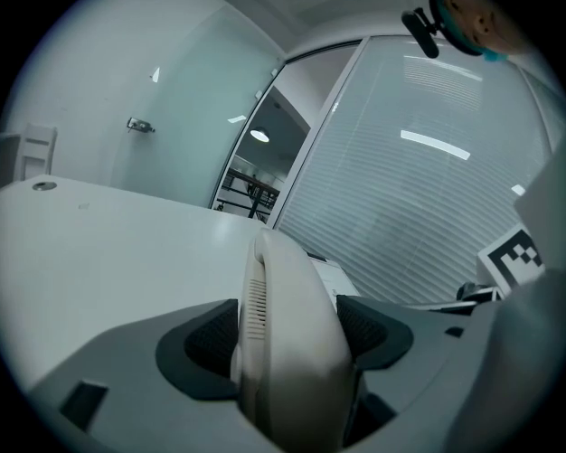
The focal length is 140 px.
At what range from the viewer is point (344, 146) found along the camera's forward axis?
50.6 centimetres

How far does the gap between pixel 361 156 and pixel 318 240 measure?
1.239 feet

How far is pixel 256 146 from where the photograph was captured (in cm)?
351.9

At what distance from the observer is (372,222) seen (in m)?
0.415

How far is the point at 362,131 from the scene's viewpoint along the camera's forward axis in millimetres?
459

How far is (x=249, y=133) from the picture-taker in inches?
125.21

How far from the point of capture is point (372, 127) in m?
0.431

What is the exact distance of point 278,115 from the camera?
2.563 m

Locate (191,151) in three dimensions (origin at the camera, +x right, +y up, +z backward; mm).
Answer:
(-780, 637, -952)

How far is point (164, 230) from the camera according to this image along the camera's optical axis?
0.228 m

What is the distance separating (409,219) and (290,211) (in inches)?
18.89

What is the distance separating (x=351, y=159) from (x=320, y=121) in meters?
0.289

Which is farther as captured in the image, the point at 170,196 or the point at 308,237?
the point at 170,196

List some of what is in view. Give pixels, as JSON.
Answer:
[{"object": "handset", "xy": [287, 313]}]

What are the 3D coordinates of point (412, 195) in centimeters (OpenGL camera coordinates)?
(42.2, 10.2, -33.6)

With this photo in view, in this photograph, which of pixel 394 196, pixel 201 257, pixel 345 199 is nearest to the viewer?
pixel 201 257

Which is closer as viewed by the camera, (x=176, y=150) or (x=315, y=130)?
(x=315, y=130)

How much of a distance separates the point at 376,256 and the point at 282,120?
3452 millimetres
